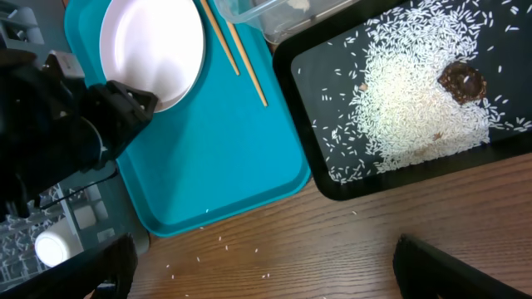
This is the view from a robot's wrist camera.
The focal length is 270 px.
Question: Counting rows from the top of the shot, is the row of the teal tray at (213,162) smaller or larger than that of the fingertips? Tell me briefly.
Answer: The row number is smaller for the teal tray at (213,162).

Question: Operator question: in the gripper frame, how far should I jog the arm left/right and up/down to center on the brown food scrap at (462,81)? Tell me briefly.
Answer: It's 18.9 centimetres to the right and 2.3 centimetres up.

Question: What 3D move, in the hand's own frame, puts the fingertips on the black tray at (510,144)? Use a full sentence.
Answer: Go 23.6 centimetres to the right, 3.2 centimetres down and 16.4 centimetres forward.

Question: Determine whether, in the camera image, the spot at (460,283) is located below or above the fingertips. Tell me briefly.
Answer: In the camera image, the spot at (460,283) is below the fingertips.

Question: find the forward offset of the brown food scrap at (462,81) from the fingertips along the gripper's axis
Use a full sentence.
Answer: Only counting the approach direction, the brown food scrap at (462,81) is forward of the fingertip plane by 18.9 centimetres.

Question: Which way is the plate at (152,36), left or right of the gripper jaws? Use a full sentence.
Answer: To grasp the plate at (152,36), the jaws have to slide left.

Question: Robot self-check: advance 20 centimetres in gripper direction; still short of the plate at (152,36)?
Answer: yes

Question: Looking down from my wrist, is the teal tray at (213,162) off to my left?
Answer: yes

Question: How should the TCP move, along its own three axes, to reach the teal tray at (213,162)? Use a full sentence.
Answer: Go 7.4 centimetres to the left, 10.8 centimetres down and 27.3 centimetres forward.

